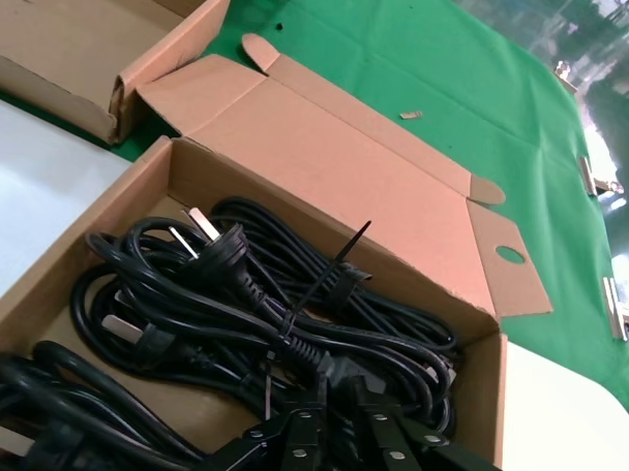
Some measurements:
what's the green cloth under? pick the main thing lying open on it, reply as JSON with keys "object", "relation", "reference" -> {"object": "green cloth", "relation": "under", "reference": "open cardboard box lid"}
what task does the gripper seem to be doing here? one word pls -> picking
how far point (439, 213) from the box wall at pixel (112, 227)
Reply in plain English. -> Roughly 25 centimeters.
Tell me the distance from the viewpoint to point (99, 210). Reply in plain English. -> Estimated at 20 centimeters.
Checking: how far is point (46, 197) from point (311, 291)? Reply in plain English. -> Somewhere around 17 centimeters.
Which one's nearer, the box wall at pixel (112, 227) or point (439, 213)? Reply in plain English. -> Should be the box wall at pixel (112, 227).
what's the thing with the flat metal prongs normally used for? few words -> plugging into a wall outlet for power
